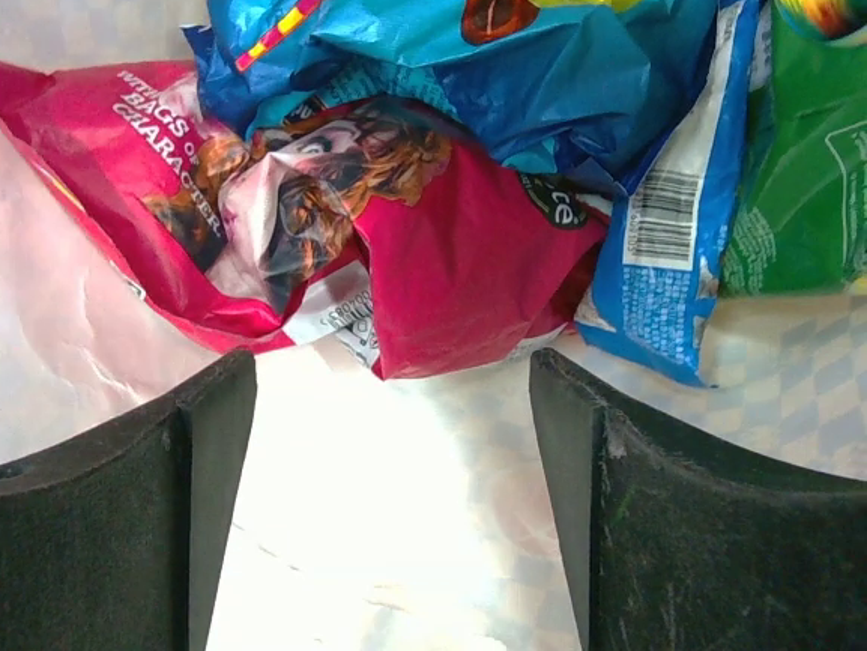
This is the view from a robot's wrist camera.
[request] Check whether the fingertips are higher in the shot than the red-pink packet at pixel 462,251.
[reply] no
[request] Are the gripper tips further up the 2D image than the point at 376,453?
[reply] yes
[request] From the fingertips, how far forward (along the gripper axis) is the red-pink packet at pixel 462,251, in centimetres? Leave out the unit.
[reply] 3.9
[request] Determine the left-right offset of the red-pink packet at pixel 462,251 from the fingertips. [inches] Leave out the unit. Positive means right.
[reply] 0.8
